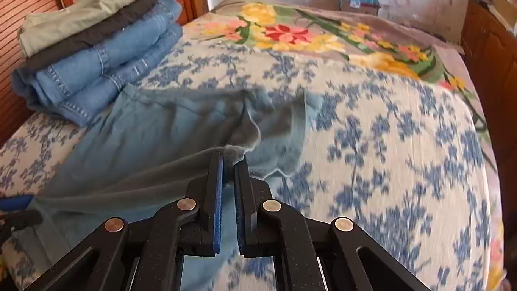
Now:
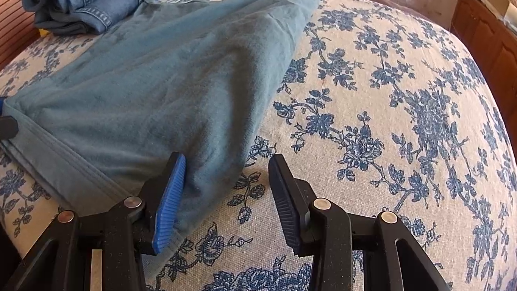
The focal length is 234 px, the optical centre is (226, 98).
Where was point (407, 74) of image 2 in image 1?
[380, 188]
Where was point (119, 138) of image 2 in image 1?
hidden
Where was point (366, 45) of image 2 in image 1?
[341, 151]
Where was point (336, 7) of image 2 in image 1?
[320, 89]
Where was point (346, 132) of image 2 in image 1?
hidden
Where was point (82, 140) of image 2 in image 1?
hidden
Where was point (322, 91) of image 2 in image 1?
hidden
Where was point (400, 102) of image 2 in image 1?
hidden
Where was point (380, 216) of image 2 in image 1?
on the gripper
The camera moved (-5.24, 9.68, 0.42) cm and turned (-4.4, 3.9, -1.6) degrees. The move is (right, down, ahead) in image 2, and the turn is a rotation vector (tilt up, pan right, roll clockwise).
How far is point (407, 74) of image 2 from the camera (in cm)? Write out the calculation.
Match in image 1: (380, 188)
Lens distortion: too large to triangulate
Estimated depth ≈ 18.0 cm
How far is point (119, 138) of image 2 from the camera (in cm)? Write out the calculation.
Match in image 1: hidden, so can't triangulate
Estimated depth ≈ 13.5 cm
